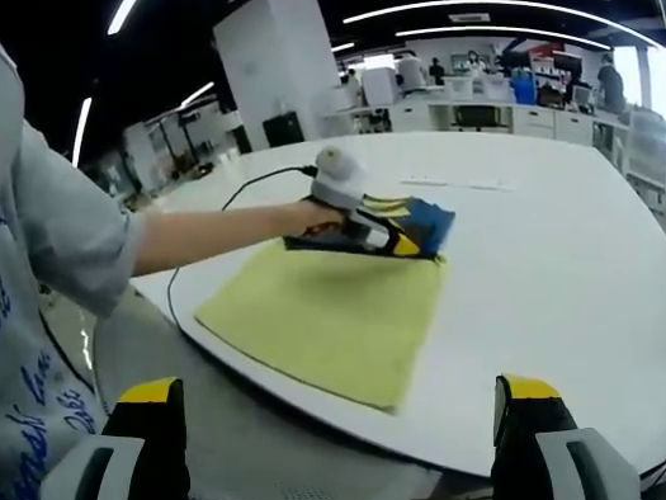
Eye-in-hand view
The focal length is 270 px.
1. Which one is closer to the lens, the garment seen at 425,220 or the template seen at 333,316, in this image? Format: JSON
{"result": "template"}
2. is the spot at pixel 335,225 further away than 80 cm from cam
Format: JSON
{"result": false}
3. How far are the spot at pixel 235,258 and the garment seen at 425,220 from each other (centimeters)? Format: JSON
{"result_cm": 40.2}
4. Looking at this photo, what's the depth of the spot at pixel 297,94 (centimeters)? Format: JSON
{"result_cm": 261.2}
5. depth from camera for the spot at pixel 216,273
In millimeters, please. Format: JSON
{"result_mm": 534}
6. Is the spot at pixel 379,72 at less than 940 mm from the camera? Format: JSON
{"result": false}
